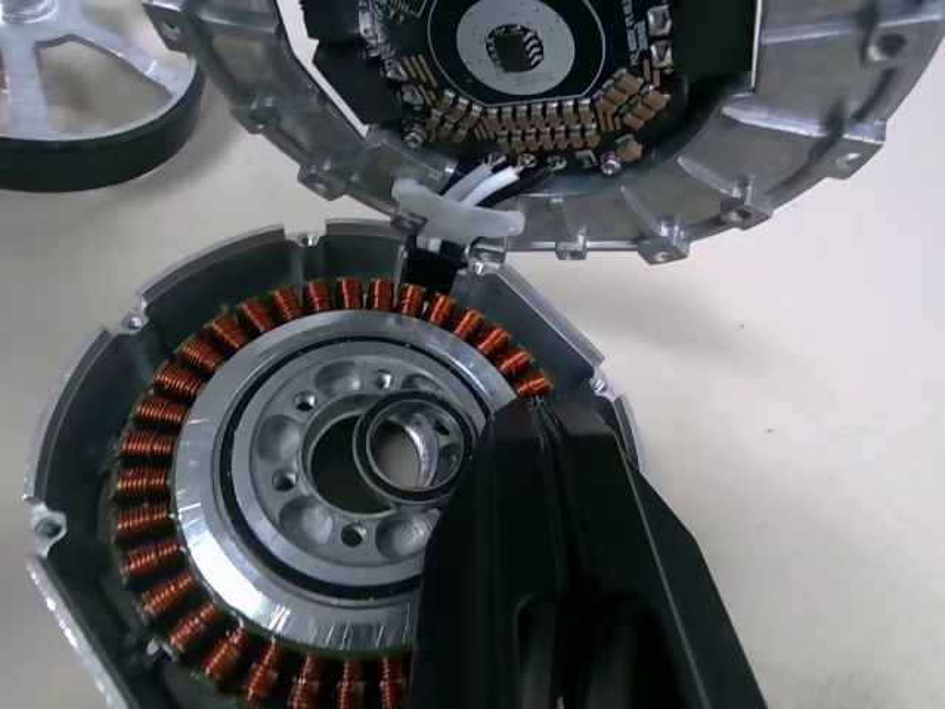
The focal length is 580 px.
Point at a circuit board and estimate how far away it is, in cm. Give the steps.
Location: (508, 58)
Edges: (335, 86), (687, 86)
Span in pixels = 687 - 335 = 352 px
Physical span: about 5.3 cm
Distance from the camera = focal length * physical span / span in pixels = 580 * 5.3 / 352 = 8.7 cm
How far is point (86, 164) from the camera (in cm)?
13.6
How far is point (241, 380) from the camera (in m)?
0.10
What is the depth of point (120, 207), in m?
0.14
